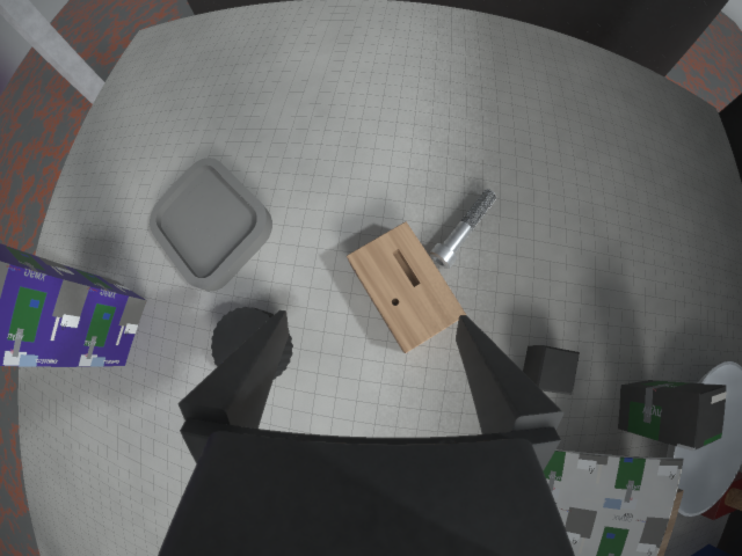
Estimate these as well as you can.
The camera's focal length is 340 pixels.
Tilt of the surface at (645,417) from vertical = 0°
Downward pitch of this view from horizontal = 79°
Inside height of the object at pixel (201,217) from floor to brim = 0.008 m
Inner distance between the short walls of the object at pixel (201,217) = 0.089 m
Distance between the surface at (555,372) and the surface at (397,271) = 0.131 m
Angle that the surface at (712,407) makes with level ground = 0°
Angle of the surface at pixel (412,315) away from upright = 90°
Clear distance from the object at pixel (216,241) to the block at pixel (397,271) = 0.069 m
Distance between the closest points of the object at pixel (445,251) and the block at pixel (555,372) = 0.085 m
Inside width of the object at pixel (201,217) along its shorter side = 0.071 m
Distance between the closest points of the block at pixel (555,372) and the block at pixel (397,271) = 0.059 m
